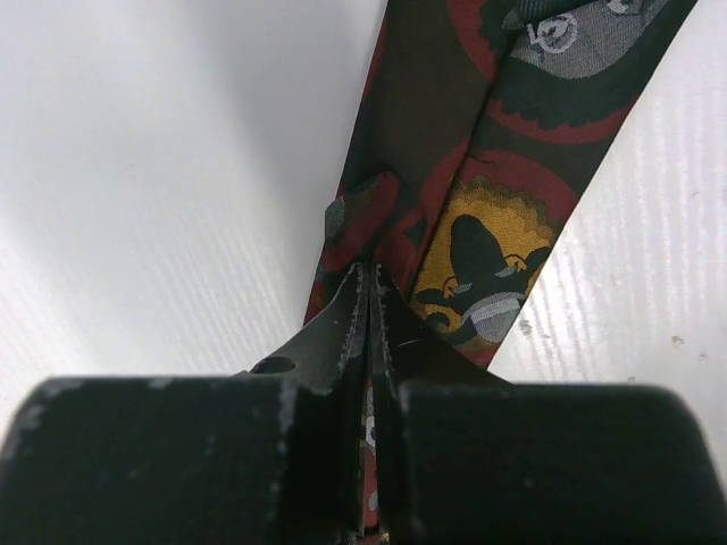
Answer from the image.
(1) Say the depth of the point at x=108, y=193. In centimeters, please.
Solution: That's 17.6 cm.
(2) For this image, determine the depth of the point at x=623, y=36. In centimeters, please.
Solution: Depth: 13.9 cm.
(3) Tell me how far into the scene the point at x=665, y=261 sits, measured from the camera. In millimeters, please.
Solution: Looks like 170 mm.
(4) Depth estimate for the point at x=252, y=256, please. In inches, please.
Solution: I'd estimate 7.0 in.
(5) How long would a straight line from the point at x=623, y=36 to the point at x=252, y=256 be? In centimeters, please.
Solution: Estimated: 14.7 cm.
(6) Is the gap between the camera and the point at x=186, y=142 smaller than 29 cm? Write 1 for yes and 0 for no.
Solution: 1
